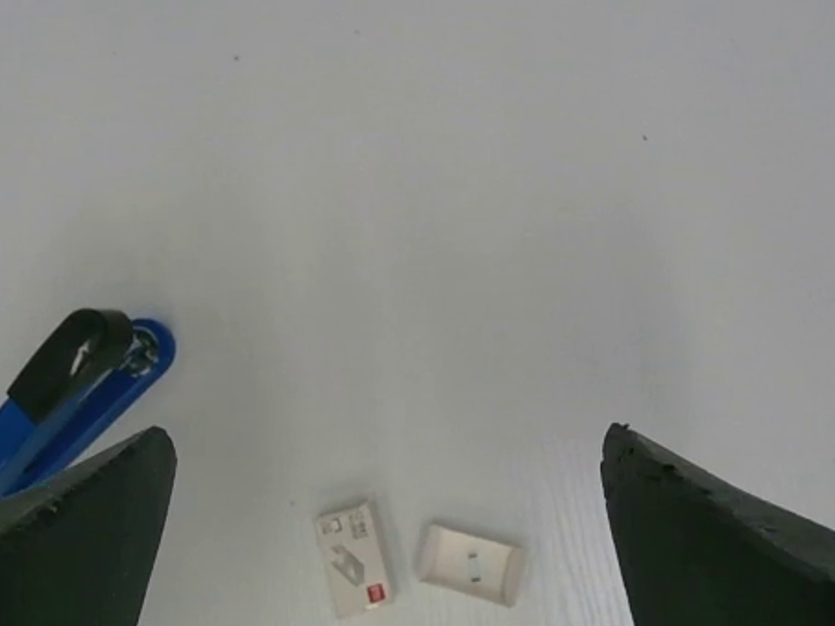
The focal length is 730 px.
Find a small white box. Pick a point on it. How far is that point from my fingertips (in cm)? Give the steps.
Where the fingertips would meet: at (386, 444), depth ≈ 14.9 cm
Small white box: at (350, 538), depth ≈ 37.9 cm
Forward = object depth − fingertip depth = 37.9 − 14.9 = 23.0 cm
Right of the fingertips ≈ -2.5 cm
Down from the fingertips ≈ 8.0 cm
Distance = √(forward² + right² + down²) = √(23.0² + (-2.5)² + 8.0²) = 24.5 cm
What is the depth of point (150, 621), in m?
0.389
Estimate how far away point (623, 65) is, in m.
0.444
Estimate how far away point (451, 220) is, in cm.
42.7
